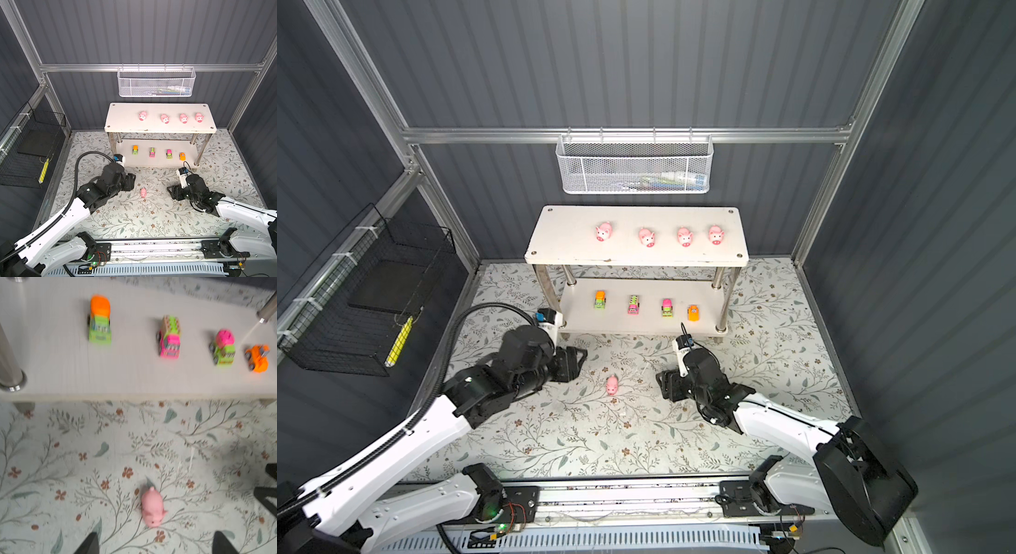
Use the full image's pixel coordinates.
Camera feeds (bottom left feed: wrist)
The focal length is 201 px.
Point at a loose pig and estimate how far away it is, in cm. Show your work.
Location: (151, 509)
Edge pixels: (141, 509), (163, 504)
Size in the image = sqrt((163 - 141)**2 + (509 - 504)**2) = 23 px
True size ~ 3.0 cm
Distance = focal length * true size / size in the image = 201 * 3.0 / 23 = 26.2 cm
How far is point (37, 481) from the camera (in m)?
0.26
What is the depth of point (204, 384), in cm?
32.2
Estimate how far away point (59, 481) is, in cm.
26.9
